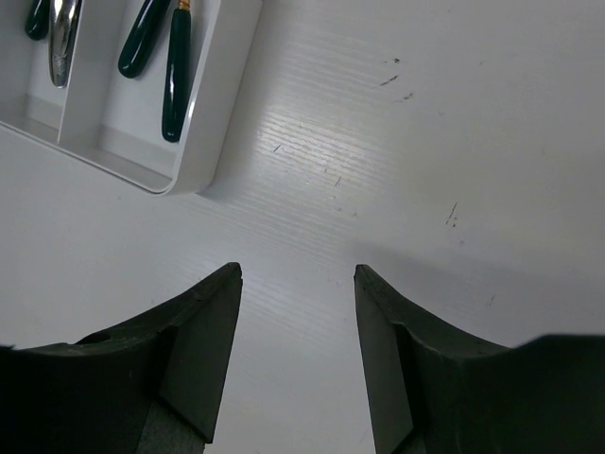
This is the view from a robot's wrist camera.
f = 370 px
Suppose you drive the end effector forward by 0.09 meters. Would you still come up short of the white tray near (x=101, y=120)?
Yes
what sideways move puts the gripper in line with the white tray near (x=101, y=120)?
0.155 meters left
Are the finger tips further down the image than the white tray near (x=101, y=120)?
Yes
